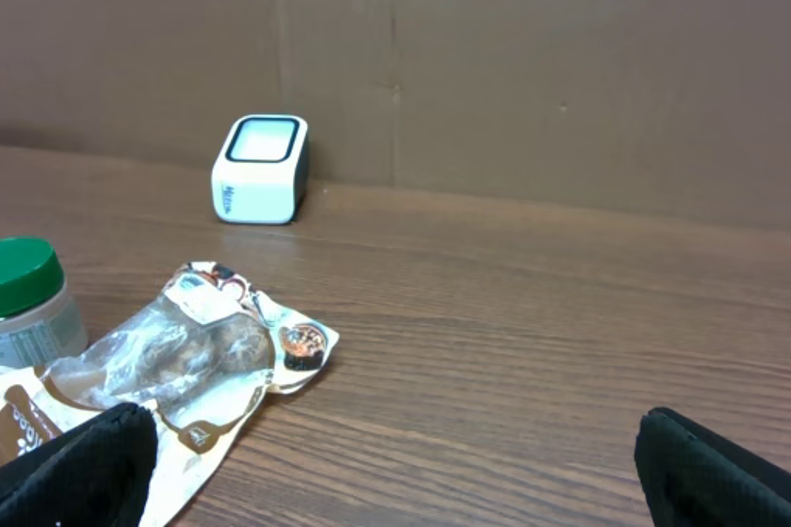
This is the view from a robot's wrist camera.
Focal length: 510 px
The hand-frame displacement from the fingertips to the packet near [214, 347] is 121mm to the left, 126mm down and 198mm forward.
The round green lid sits 318mm from the gripper's fingertips.
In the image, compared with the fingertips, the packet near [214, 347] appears higher.
